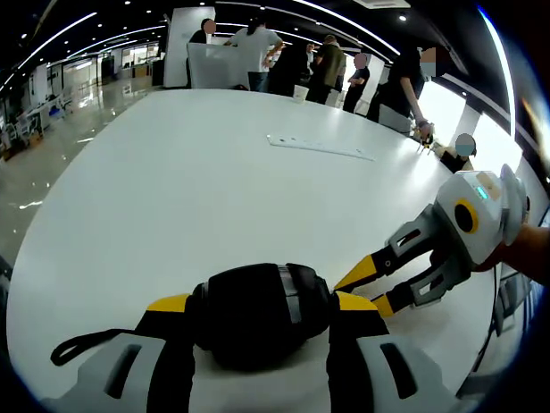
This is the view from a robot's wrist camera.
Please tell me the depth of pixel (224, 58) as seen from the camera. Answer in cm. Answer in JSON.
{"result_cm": 82.6}

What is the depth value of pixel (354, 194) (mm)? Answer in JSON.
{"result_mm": 330}

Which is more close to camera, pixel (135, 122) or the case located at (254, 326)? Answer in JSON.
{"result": "case located at (254, 326)"}

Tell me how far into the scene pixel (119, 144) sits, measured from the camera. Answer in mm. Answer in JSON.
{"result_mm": 310}

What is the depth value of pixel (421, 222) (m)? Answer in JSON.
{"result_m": 0.148}

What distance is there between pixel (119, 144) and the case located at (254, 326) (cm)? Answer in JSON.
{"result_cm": 47.1}

